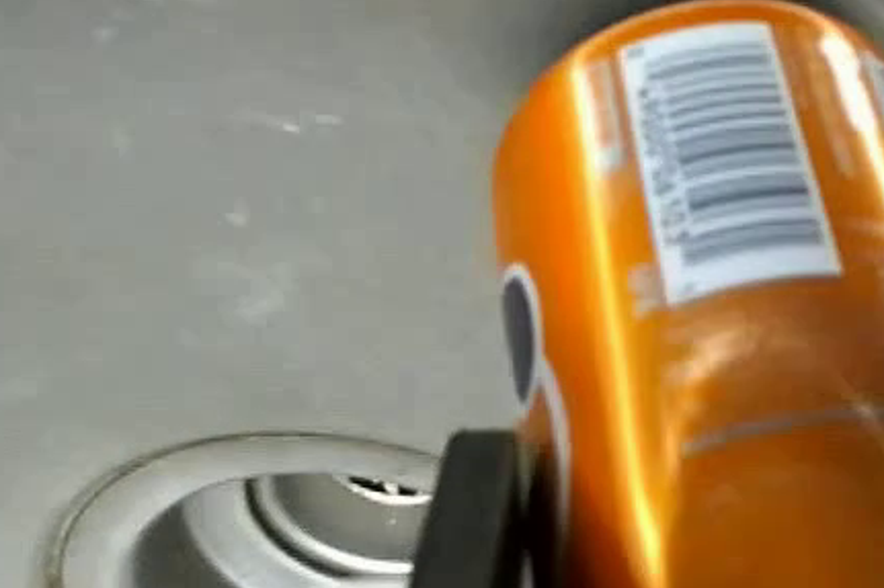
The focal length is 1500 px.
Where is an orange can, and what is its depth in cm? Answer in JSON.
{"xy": [815, 580], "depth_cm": 12.9}
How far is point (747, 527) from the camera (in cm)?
13.4
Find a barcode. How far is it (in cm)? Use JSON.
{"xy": [722, 160], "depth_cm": 15.7}
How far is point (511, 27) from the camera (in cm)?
19.5
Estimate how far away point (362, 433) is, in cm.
25.3
